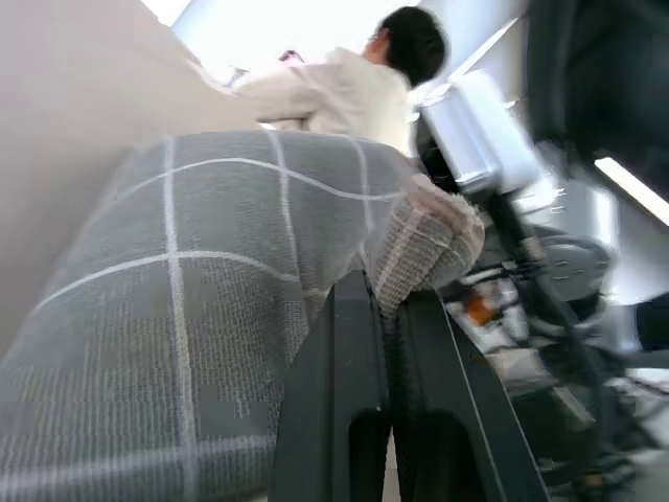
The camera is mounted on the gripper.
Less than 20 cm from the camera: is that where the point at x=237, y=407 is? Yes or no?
yes
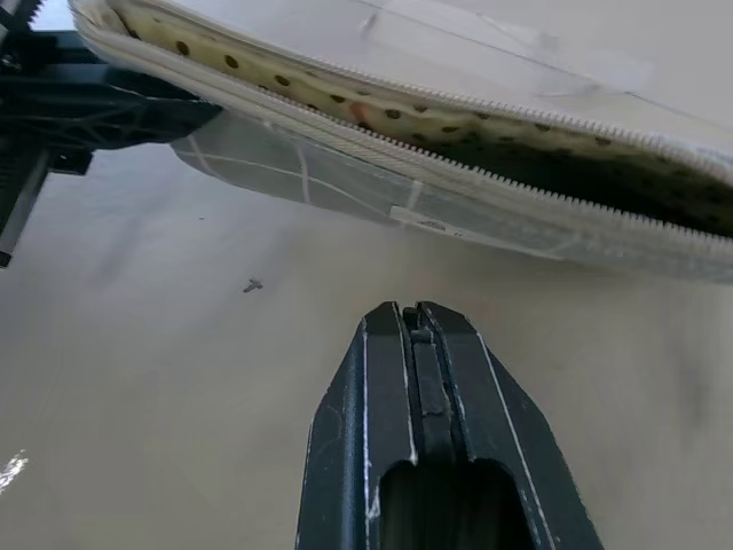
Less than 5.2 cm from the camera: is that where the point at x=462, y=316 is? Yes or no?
no
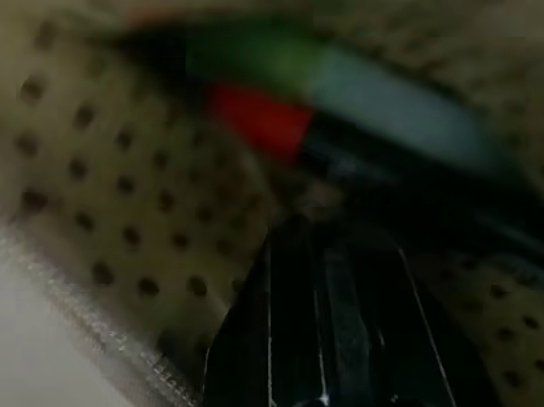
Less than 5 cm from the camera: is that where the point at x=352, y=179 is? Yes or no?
no
